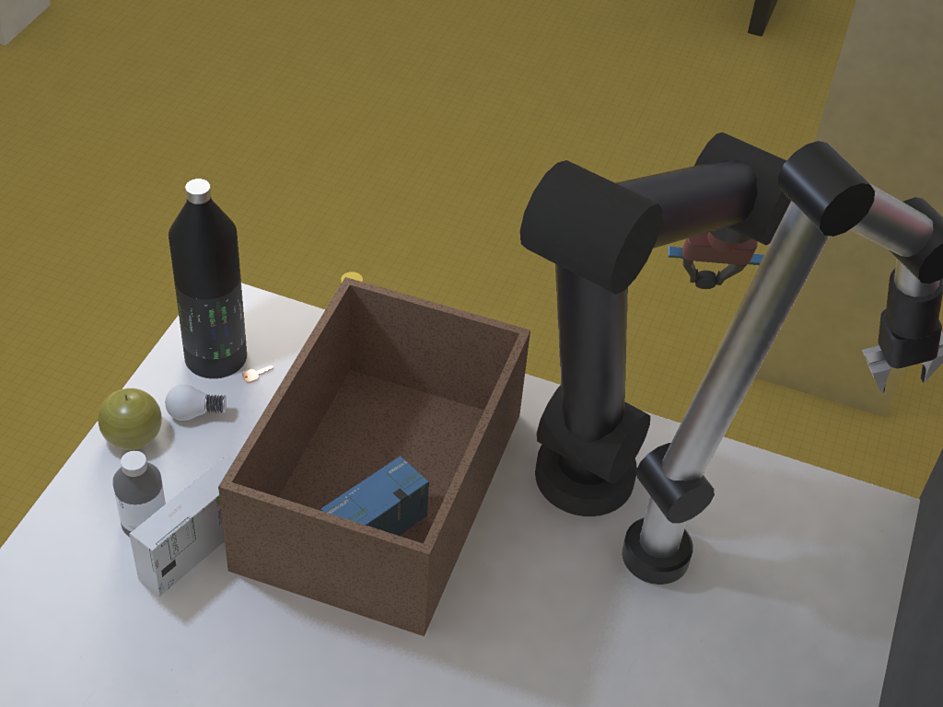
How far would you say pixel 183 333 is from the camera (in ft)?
6.324

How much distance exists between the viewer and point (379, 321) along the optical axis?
1900mm

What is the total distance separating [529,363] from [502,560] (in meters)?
1.474

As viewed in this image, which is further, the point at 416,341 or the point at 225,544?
the point at 416,341

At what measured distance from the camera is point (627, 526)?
1.834m

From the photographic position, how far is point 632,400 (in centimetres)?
317.5

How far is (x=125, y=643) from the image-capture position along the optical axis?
1.671 m

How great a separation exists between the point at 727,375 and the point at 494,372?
42.6 centimetres

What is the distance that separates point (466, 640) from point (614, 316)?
1.484 feet

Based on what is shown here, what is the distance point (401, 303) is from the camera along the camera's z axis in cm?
186.1

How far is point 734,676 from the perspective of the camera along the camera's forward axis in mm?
1690

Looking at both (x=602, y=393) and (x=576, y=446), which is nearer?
(x=602, y=393)

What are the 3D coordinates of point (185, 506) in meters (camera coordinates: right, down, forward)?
(-0.344, 0.185, 1.697)

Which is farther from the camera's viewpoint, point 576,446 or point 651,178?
point 576,446

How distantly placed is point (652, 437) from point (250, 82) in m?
2.318

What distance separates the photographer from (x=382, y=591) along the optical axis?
5.459ft

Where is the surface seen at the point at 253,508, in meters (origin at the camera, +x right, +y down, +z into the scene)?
(-0.252, 0.180, 1.634)

